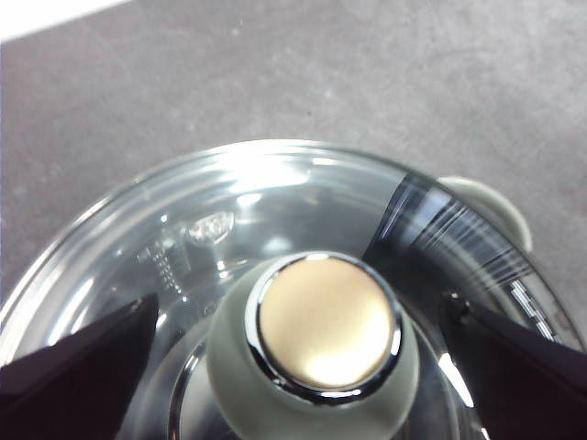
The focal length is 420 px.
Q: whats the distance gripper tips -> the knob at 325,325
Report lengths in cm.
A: Around 1.4 centimetres
